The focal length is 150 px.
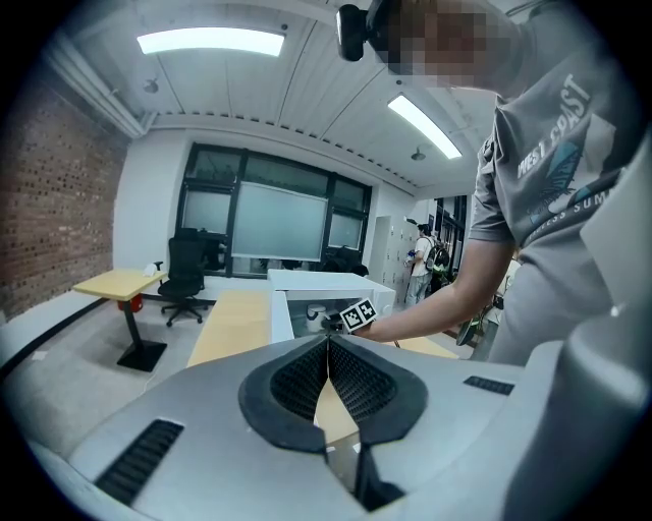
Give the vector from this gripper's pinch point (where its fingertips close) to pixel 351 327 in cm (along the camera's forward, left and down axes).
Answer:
(33.2, -6.4, 14.9)

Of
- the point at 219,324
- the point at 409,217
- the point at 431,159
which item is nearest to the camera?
the point at 219,324

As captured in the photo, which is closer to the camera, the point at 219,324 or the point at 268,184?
the point at 219,324

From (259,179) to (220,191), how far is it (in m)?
0.725

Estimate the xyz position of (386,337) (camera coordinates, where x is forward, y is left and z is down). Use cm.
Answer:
(38.4, -16.1, 21.2)

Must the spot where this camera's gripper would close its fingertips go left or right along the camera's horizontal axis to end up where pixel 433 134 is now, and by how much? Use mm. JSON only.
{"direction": "right", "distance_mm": 1126}

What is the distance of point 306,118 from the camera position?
176.3 centimetres

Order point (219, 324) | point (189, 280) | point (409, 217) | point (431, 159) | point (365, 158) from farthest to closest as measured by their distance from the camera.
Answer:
1. point (409, 217)
2. point (365, 158)
3. point (431, 159)
4. point (189, 280)
5. point (219, 324)

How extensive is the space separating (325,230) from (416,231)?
2.037 m

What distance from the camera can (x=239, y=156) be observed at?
2.249 metres

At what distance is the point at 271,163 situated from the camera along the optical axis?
8.335ft

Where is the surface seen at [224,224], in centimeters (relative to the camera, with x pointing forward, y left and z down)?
(237.3, 180.7, -63.0)

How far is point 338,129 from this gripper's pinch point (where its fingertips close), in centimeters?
278.6

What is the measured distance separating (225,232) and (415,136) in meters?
3.391

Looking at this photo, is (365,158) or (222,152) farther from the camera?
(365,158)

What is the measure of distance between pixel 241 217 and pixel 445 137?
10.293 ft

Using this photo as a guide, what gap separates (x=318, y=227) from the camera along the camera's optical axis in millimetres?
3121

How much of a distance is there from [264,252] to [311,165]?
1.935 m

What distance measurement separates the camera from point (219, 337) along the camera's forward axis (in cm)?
60.8

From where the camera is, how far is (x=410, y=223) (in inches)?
119.87

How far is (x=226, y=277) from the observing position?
8.337ft

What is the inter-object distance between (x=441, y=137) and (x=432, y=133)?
0.125m

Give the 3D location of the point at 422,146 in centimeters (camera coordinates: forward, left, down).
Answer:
(188.2, -148.6, -180.9)

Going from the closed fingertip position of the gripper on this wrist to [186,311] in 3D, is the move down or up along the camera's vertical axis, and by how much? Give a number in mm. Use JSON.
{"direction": "down", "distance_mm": 704}

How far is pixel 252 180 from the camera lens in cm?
246.6

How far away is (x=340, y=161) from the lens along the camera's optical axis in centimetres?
259.0
